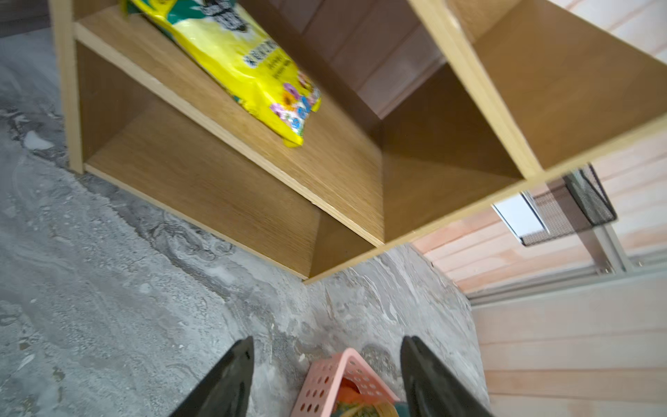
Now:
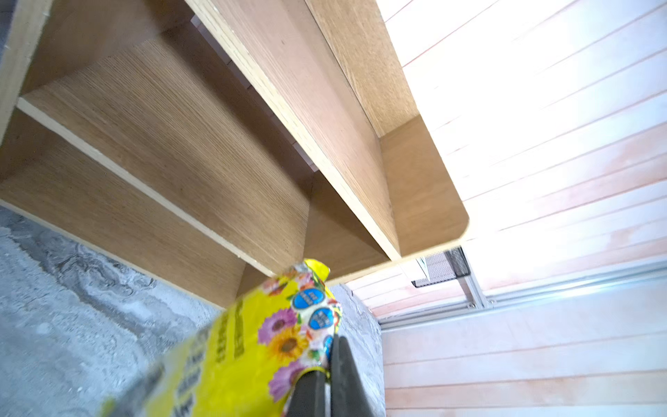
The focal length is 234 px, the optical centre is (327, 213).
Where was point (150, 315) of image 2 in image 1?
[234, 280]
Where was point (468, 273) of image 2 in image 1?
[611, 219]
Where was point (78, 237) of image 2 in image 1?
[163, 203]
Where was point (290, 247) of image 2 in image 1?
[368, 196]
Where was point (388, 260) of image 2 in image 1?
[519, 179]
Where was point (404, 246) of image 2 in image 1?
[547, 155]
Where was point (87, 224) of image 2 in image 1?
[168, 191]
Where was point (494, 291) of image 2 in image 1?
[641, 249]
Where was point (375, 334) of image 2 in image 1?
[465, 310]
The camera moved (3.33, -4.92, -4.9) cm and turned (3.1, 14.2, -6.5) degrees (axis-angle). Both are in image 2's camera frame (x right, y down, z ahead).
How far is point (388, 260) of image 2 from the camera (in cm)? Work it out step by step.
Same point in image 1: (519, 179)
Lens distortion: small
Without the rotation = (519, 179) rotated by (-3.1, -14.2, 6.5) degrees = (438, 212)
Shift in x = 438 - 388 = 50 px
Pixels from centre = 438 - 327 = 111 px
Depth = (focal length * move right - pixels from centre * move ahead) / shift = (234 * 3.33 - 111 * (-4.9)) / 50 = (779.22 - (-543.9)) / 50 = 1323.12 / 50 = 26.5 cm
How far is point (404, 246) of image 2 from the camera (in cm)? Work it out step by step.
Same point in image 1: (547, 155)
Lens distortion: small
Without the rotation = (547, 155) rotated by (-3.1, -14.2, 6.5) degrees = (459, 195)
Shift in x = 459 - 404 = 55 px
Pixels from centre = 459 - 327 = 132 px
Depth = (focal length * move right - pixels from centre * move ahead) / shift = (234 * 3.33 - 132 * (-4.9)) / 55 = (779.22 - (-646.8)) / 55 = 1426.02 / 55 = 25.9 cm
